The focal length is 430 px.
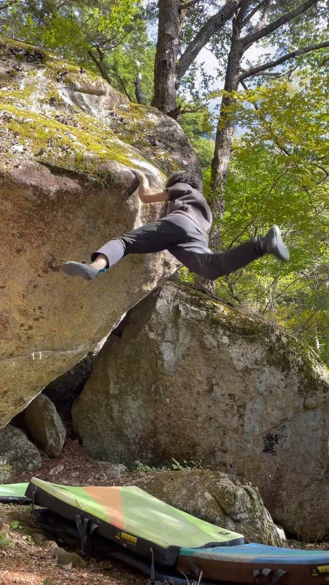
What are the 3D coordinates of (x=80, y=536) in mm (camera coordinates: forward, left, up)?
(4547, 884, -2561)

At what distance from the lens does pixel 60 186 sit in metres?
4.04

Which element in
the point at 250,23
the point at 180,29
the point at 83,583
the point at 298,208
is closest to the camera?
the point at 83,583

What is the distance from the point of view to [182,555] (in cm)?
399

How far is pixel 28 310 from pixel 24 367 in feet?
2.35

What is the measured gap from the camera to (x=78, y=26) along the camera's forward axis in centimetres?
981

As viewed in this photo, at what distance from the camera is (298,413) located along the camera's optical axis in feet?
24.4

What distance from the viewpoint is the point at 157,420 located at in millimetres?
7020

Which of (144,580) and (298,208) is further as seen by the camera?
(298,208)

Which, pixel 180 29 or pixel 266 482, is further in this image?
pixel 180 29

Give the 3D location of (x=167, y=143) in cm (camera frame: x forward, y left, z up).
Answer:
(557, -4, 191)

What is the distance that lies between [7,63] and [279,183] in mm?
6180

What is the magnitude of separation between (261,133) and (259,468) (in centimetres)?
604

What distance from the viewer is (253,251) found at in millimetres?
3357

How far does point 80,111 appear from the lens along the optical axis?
479cm

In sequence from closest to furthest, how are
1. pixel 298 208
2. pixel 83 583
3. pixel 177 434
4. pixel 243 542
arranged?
pixel 83 583 → pixel 243 542 → pixel 177 434 → pixel 298 208

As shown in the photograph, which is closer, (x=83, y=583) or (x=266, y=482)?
(x=83, y=583)

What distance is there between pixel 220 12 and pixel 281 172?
4432 mm

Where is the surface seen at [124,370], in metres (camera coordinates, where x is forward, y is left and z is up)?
(7.30, 0.67, -1.32)

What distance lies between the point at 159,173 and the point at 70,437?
5.09 metres

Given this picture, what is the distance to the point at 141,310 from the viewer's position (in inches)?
291

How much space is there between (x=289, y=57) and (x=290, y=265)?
5125 mm

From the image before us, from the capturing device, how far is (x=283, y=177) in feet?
30.3
